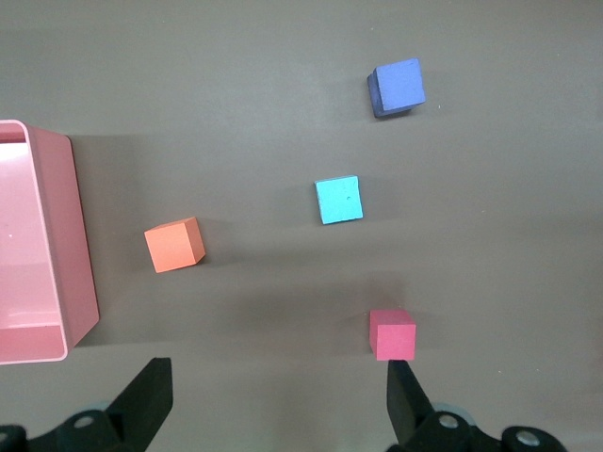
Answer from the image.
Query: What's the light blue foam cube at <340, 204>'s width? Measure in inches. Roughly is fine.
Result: Somewhere near 2 in.
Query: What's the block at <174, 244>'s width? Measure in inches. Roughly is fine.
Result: Somewhere near 3 in.
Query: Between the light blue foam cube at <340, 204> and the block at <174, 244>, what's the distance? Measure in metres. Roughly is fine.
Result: Estimated: 0.24 m.
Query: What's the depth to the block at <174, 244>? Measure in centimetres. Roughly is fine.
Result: It's roughly 52 cm from the lens.
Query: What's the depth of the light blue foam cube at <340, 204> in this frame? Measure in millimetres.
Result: Close to 513 mm.
